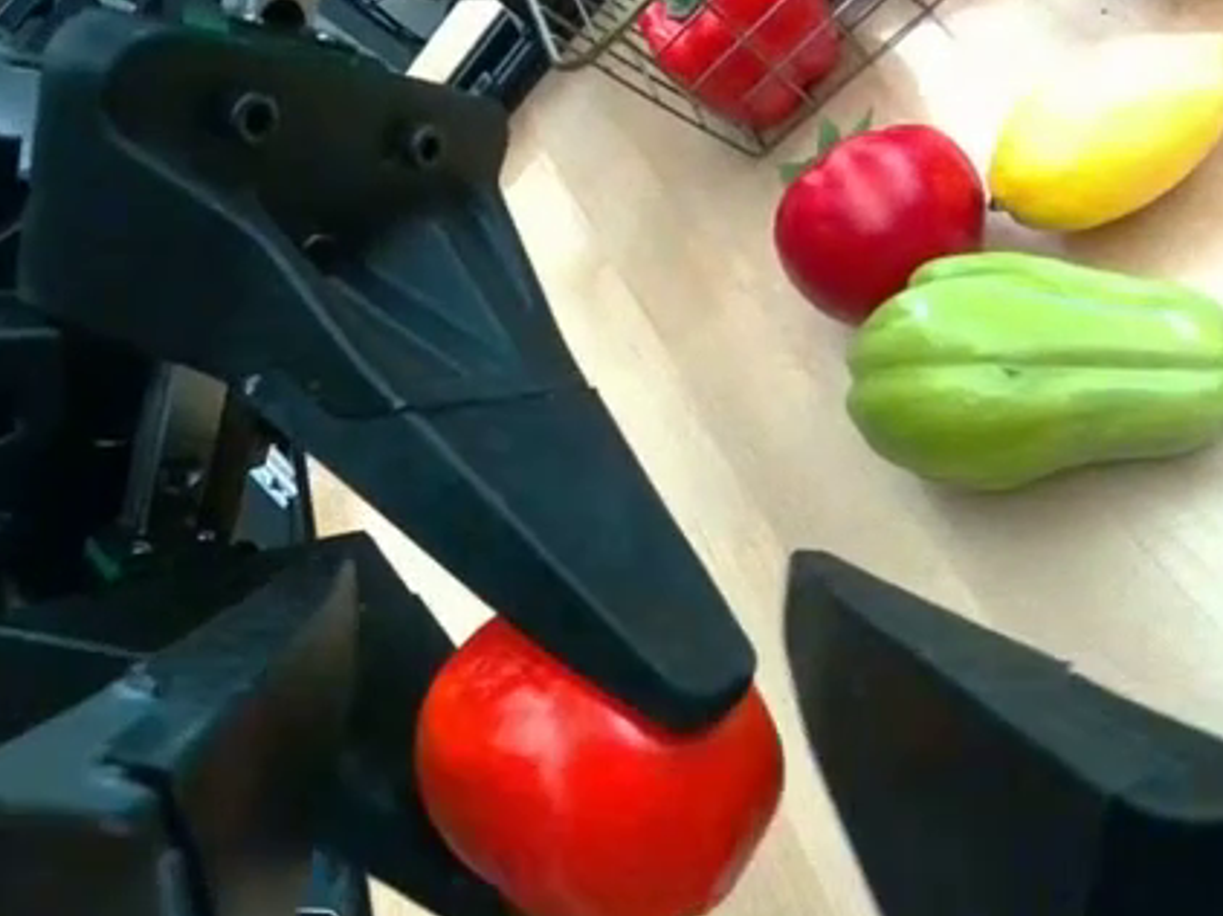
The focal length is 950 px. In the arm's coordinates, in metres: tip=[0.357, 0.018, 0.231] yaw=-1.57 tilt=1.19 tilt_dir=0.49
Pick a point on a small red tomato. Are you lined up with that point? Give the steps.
Small red tomato: at (592, 778)
Spot straight below the gripper: (595, 597)
Offset right in the picture ≈ 0.009 m
Offset up in the picture ≈ -0.024 m
Picture right, in the arm's axes = (cos(yaw), sin(yaw)) = (cos(-1.57), sin(-1.57)) = (0.001, -1.000)
Picture up, in the arm's axes = (-sin(yaw), cos(yaw)) = (1.000, 0.001)
Move = offset right · picture right + offset up · picture up = 0.009 · (0.001, -1.000) + (-0.024) · (1.000, 0.001) = (-0.024, -0.009) m
Target = tip + move = (0.357, 0.018) + (-0.024, -0.009) = (0.333, 0.009) m
Distance to move = √((-0.024)² + (-0.009)²) = 0.026 m
Lined up (within 0.02 m)? 0.026 ≥ 0.02, so no
